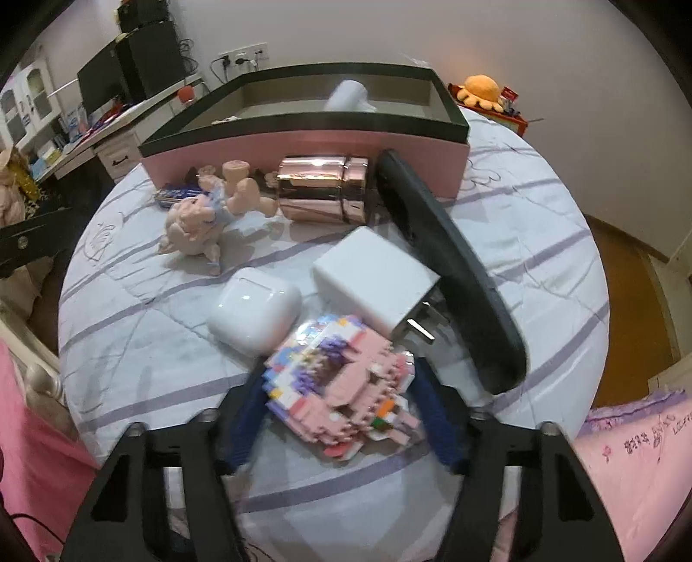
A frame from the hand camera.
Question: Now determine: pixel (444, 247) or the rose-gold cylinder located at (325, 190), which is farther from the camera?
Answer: rose-gold cylinder located at (325, 190)

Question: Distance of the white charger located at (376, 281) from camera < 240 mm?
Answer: yes

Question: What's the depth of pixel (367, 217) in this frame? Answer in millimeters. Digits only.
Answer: 159

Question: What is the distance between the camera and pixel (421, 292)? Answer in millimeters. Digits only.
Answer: 113

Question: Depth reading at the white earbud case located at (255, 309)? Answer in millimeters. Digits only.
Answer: 116

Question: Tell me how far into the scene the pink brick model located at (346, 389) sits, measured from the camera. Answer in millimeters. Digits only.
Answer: 90

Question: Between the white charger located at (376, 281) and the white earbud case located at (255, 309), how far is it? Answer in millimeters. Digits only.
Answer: 56

